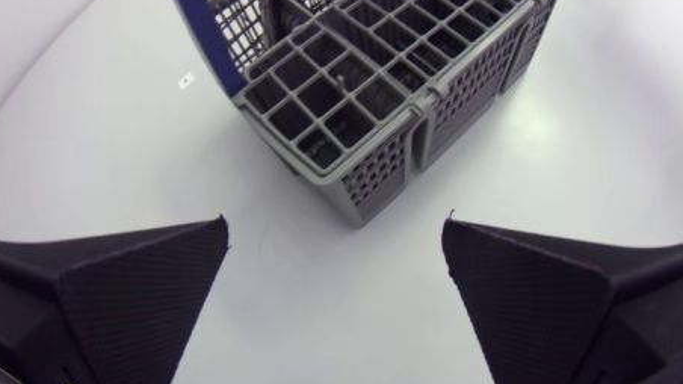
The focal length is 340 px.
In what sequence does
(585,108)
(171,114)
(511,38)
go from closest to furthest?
(511,38), (585,108), (171,114)

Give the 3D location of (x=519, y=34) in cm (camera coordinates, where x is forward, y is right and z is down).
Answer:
(17.2, 11.0, -9.2)

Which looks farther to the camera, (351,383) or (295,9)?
(351,383)

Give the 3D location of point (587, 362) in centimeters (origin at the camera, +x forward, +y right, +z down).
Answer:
(4.3, 4.2, 3.2)

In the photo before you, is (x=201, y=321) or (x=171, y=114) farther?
(x=171, y=114)

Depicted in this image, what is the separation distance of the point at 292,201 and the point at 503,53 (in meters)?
0.182

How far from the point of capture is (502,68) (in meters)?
0.199

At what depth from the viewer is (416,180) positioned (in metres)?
0.248

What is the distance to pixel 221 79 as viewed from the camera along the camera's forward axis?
0.139 metres

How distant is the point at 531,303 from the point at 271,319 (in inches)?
8.13

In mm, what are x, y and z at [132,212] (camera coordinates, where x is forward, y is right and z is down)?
(281, -196, 26)

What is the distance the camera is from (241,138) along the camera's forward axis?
0.283 m

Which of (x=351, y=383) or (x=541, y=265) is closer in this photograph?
(x=541, y=265)

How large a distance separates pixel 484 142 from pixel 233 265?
215 millimetres

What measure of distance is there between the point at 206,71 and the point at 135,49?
0.465ft

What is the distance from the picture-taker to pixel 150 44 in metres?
0.347

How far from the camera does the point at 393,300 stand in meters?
0.227

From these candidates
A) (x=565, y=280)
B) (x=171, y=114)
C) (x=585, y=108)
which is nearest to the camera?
(x=565, y=280)

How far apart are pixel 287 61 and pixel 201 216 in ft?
0.557

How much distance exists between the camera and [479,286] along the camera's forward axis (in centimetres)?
8.6

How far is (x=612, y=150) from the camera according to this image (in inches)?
8.84

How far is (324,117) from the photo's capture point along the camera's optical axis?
13.9 cm

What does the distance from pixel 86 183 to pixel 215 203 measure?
178 millimetres
